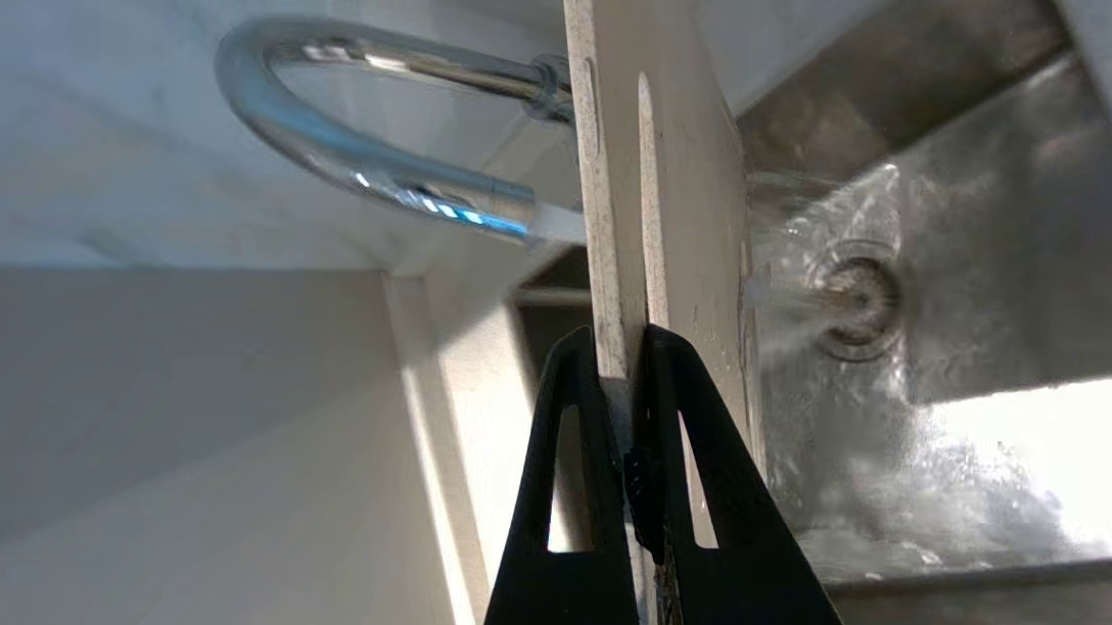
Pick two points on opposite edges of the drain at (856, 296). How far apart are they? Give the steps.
True size ≈ 11.9 cm
Edge pixels: (851, 241), (863, 360)
Size in pixels = √((863 - 851)² + (360 - 241)²) = 120 px
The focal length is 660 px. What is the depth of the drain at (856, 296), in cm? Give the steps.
Depth = focal length · true size / size in pixels = 660 · 11.9 / 120 = 65.5 cm
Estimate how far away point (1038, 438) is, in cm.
52.4
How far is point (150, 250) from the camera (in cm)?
66.2
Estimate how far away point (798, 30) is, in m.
0.426
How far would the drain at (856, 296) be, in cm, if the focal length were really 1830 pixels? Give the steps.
Depth = focal length · true size / size in pixels = 1830 · 11.9 / 120 = 181.5 cm
